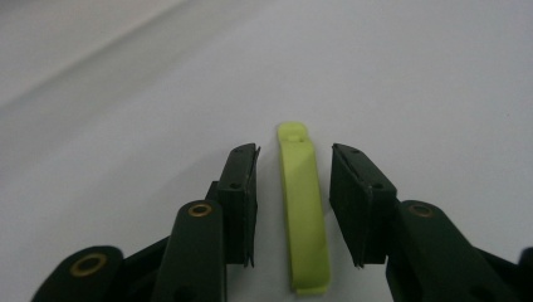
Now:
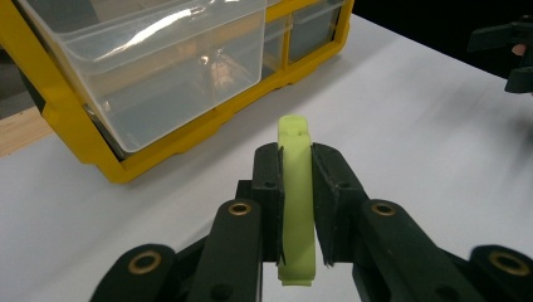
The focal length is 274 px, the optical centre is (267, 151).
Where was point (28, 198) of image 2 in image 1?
out of view
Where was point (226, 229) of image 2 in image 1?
on the gripper
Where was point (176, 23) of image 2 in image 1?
out of view
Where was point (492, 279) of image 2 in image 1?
on the gripper
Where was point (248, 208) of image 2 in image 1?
on the gripper
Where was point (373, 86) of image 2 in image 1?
out of view
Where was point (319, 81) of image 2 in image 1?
out of view
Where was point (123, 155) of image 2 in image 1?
out of view
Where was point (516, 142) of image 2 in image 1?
out of view
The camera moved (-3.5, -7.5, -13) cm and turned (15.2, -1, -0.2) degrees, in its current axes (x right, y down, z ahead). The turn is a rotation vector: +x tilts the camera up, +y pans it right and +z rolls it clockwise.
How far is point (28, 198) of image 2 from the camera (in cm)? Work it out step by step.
In image 1: out of view, so can't triangulate
Depth by eye ≈ 27.6 cm
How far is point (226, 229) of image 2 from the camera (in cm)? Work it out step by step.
In image 1: it moves with the camera, so can't triangulate
Depth by eye ≈ 6.3 cm
